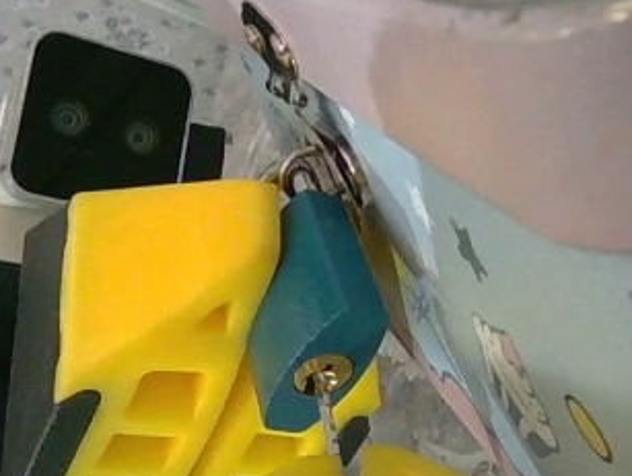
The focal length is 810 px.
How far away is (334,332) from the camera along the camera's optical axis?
0.344 feet

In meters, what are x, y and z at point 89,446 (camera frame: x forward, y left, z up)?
(0.122, 0.033, -0.031)

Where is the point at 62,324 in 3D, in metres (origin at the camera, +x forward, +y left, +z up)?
(0.120, 0.037, -0.013)

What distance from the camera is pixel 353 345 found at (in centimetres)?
10.7

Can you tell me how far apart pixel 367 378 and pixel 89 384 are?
0.044 metres

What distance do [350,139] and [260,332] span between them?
0.103 feet

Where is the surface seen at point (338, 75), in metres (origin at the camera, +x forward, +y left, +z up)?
(0.089, -0.003, 0.018)

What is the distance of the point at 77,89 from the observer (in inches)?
7.77

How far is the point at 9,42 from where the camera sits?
0.791m

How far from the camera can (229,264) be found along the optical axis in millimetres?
114

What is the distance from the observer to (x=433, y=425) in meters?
0.291

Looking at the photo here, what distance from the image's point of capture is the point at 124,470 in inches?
5.05

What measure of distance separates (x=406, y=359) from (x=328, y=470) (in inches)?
9.36

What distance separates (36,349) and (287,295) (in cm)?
4.6

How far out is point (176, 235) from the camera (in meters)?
0.120

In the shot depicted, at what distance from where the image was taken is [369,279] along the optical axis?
0.108m

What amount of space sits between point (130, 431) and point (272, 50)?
0.060 m

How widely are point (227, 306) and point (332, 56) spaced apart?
0.043 meters
